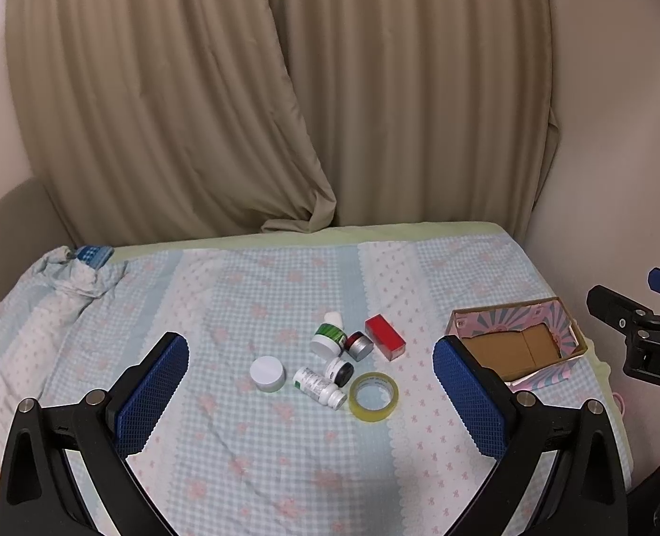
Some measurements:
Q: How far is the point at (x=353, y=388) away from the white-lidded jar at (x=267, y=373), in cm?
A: That's roughly 17.9 centimeters.
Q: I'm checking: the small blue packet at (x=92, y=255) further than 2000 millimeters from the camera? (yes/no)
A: No
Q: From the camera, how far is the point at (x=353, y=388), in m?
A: 0.548 meters, roughly.
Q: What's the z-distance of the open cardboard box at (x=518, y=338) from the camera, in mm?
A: The camera is 592 millimeters from the open cardboard box at (x=518, y=338).
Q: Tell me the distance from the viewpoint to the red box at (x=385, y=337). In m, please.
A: About 0.622 meters from the camera.
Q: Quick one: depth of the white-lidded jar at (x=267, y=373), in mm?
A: Roughly 570 millimeters.
